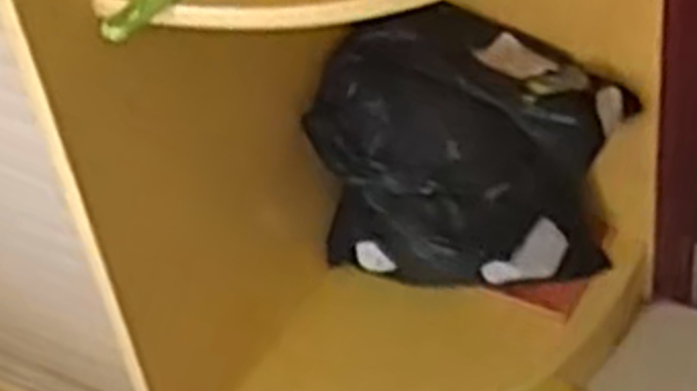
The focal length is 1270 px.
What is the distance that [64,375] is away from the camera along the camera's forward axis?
1.948 meters

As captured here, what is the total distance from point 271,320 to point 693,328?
0.568 meters

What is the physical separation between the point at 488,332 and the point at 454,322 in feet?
0.162

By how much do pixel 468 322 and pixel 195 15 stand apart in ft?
2.288

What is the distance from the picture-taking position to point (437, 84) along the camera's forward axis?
1529 mm

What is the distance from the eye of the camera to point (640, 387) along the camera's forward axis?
1715mm

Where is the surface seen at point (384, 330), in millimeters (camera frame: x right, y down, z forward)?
(50, 183, 1747)

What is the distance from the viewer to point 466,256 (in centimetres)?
168.1

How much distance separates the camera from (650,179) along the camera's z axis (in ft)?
5.504

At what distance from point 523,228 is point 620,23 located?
304 millimetres

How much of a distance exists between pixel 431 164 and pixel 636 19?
31.1cm

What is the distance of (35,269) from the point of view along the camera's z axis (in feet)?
6.503

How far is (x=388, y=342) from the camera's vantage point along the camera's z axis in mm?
1747

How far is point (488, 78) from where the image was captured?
1534mm

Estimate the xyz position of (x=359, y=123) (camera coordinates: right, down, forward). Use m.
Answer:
(0.014, -0.086, 1.536)

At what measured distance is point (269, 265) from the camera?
1.723 m

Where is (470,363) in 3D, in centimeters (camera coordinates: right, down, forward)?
(16.7, 22.8, 174.1)

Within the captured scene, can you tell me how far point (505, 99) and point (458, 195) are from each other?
0.151 metres
